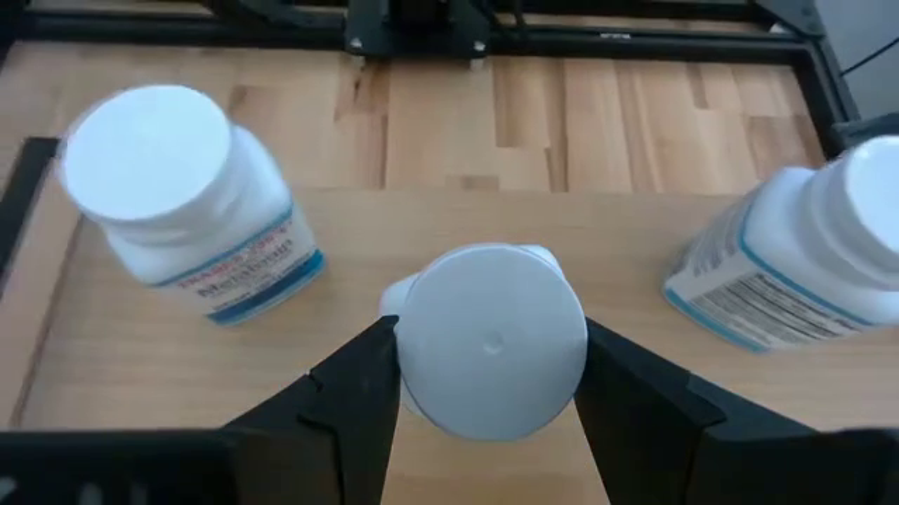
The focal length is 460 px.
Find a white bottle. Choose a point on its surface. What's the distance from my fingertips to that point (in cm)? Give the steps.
Where the fingertips would meet: at (488, 332), depth ≈ 10.9 cm
White bottle: at (170, 174), depth ≈ 11.0 cm
Ahead = object depth − fingertip depth = 11.0 − 10.9 = 0.1 cm
Right of the fingertips ≈ -7.7 cm
Down from the fingertips ≈ -3.8 cm
Distance = √(ahead² + right² + down²) = √(0.1² + (-7.7)² + (-3.8)²) = 8.6 cm
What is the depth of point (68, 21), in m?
0.399
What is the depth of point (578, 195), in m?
0.213
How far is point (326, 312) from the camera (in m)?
0.186
